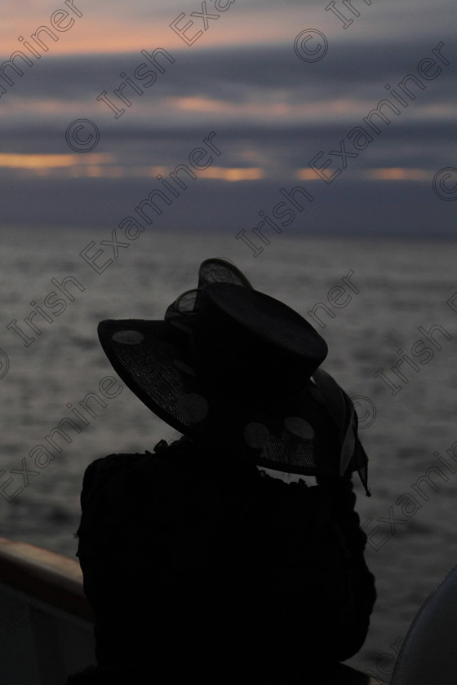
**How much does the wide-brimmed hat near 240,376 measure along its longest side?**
0.40 meters

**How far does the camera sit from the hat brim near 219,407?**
1.74 meters

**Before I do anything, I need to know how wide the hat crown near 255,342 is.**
0.18 meters

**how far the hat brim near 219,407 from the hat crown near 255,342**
0.10 meters

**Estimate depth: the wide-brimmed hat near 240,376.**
1.74 meters

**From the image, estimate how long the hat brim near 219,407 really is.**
0.38 meters

